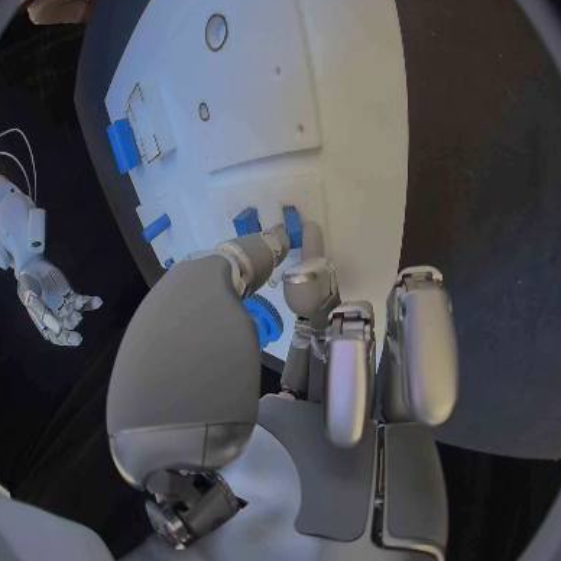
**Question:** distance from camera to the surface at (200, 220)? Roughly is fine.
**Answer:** Approximately 0.21 m.

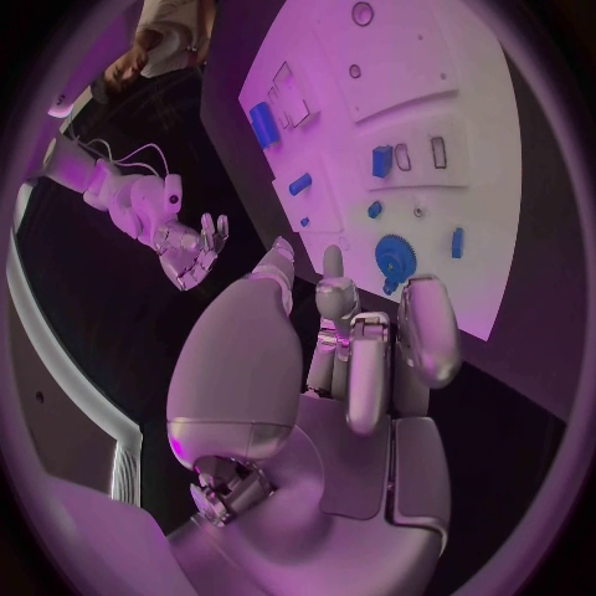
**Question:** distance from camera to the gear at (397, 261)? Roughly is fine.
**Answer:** Approximately 0.19 m.

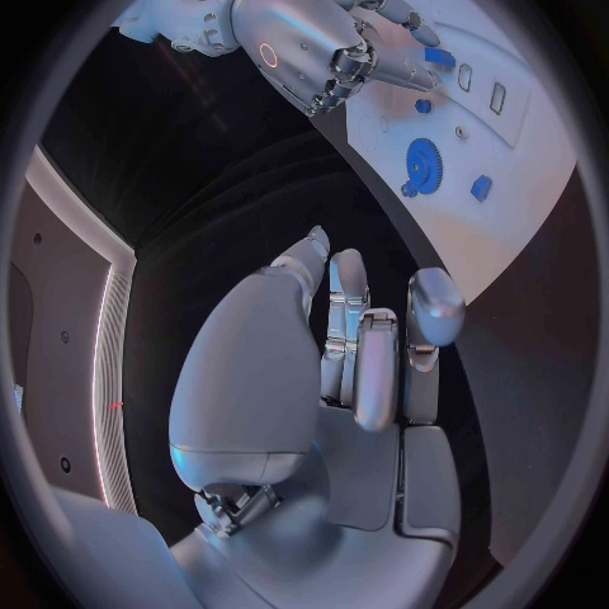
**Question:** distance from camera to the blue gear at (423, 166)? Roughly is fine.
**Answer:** Approximately 0.16 m.

